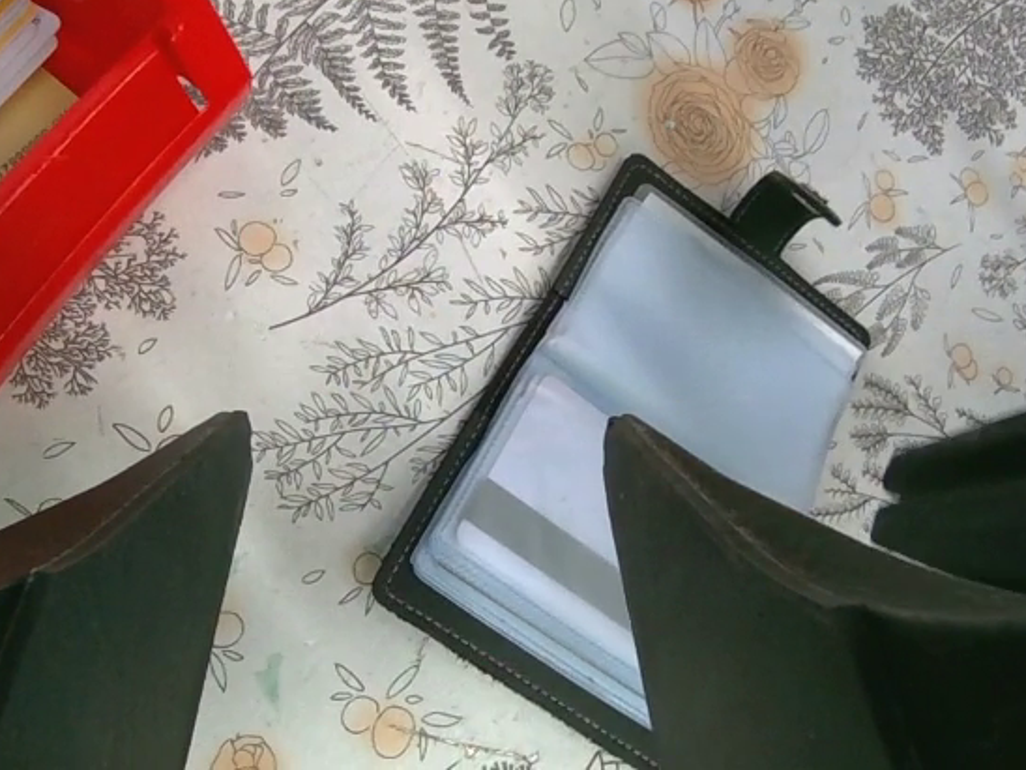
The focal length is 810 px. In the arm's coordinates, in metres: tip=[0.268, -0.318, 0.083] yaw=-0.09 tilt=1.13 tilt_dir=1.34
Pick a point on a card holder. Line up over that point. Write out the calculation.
Card holder: at (682, 334)
Spot straight below the gripper: (350, 459)
Error right in the image ≈ 0.098 m
Error up in the image ≈ 0.039 m
Image right, in the arm's axes = (cos(yaw), sin(yaw)) = (cos(-0.09), sin(-0.09)) = (0.996, -0.090)
Image up, in the arm's axes = (-sin(yaw), cos(yaw)) = (0.090, 0.996)
Move = error right × image right + error up × image up = 0.098 × (0.996, -0.090) + 0.039 × (0.090, 0.996) = (0.101, 0.030) m
Goal = tip + move = (0.268, -0.318) + (0.101, 0.030) = (0.369, -0.288) m
Length of the move = √(0.101² + 0.030²) = 0.105 m
Lined up before moving (within 0.02 m)? 0.105 ≥ 0.02, so no
